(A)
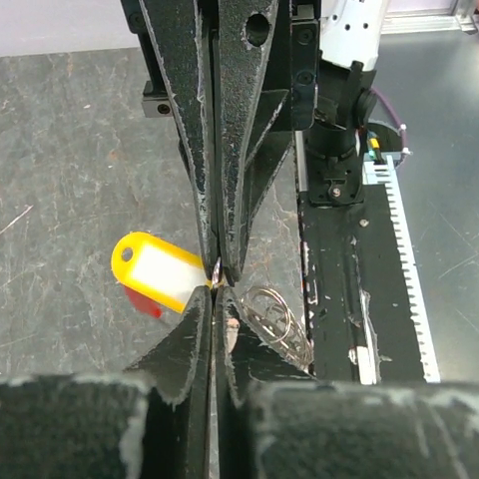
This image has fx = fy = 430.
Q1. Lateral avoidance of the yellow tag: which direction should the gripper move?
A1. right

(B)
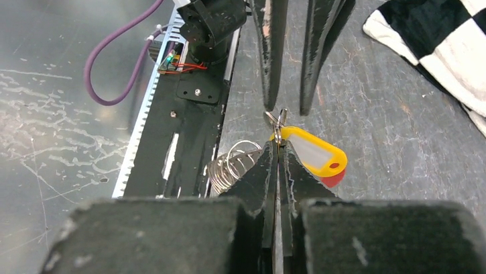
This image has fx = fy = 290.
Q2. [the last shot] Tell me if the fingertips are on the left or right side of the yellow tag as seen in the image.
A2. left

